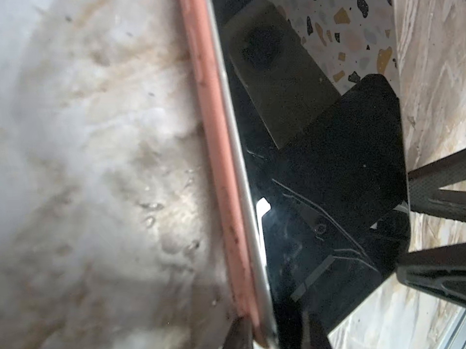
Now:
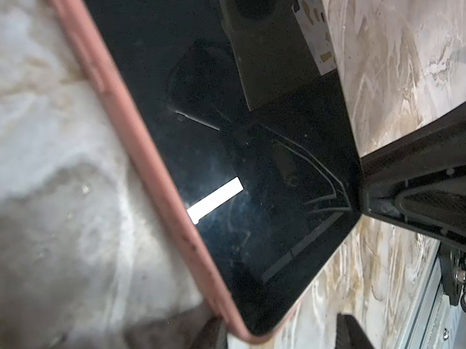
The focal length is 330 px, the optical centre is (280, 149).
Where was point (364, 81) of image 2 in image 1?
[445, 69]
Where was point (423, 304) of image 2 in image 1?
out of view
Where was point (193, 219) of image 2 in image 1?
moved
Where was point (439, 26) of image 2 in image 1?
out of view
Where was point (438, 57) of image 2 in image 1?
out of view
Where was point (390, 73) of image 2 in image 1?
out of view
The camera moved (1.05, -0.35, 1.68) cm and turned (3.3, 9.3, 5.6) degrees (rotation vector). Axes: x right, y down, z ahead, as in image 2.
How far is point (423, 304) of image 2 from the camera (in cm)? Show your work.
Same point in image 1: out of view, so can't triangulate
Estimated depth ~ 25.7 cm
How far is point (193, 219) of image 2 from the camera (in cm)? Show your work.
Same point in image 1: it moved, so can't triangulate
Estimated depth ~ 7.9 cm
